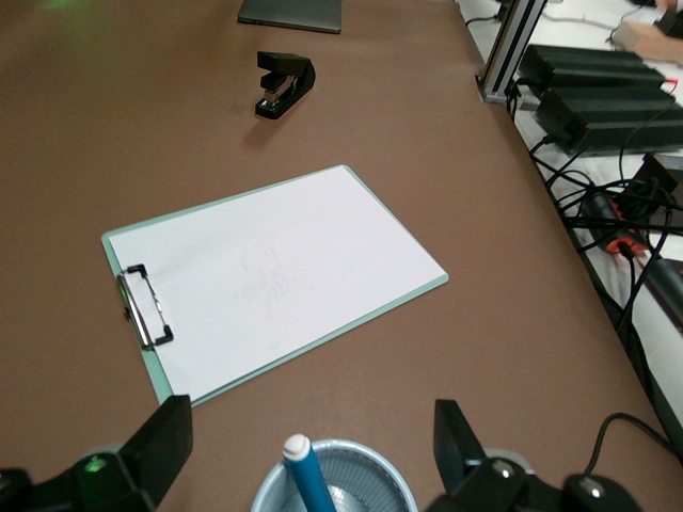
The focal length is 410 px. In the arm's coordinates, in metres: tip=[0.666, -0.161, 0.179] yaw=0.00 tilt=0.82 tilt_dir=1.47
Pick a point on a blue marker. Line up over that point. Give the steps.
Blue marker: pixel (300, 458)
Going straight down, the gripper lands at: (303, 496)
Offset right in the picture ≈ -0.006 m
Offset up in the picture ≈ -0.015 m (measured parallel to the ground, though from here the point appears above the landing spot)
Picture right, in the arm's axes = (cos(yaw), sin(yaw)) = (cos(0.00), sin(0.00)) = (1.000, 0.000)
Picture up, in the arm's axes = (-sin(yaw), cos(yaw)) = (0.000, 1.000)
Move = offset right × picture right + offset up × picture up = -0.006 × (1.000, 0.000) + (-0.015) × (0.000, 1.000) = (-0.006, -0.015) m
Target = tip + move = (0.666, -0.161) + (-0.006, -0.015) = (0.660, -0.176) m
Distance to move = √((-0.006)² + (-0.015)²) = 0.016 m
Lined up before the move (within 0.02 m)? 0.016 < 0.02, so yes
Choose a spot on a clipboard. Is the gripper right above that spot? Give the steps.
Clipboard: pixel (242, 282)
Going straight down, the gripper lands at: (303, 496)
Offset right in the picture ≈ -0.070 m
Offset up in the picture ≈ 0.191 m
Picture right, in the arm's axes = (cos(yaw), sin(yaw)) = (cos(0.00), sin(0.00)) = (1.000, 0.000)
Picture up, in the arm's axes = (-sin(yaw), cos(yaw)) = (0.000, 1.000)
Move = offset right × picture right + offset up × picture up = -0.070 × (1.000, 0.000) + 0.191 × (0.000, 1.000) = (-0.070, 0.191) m
Target = tip + move = (0.666, -0.161) + (-0.070, 0.191) = (0.596, 0.030) m
Distance to move = √((-0.070)² + 0.191²) = 0.203 m
Lined up (within 0.02 m)? 0.203 ≥ 0.02, so no
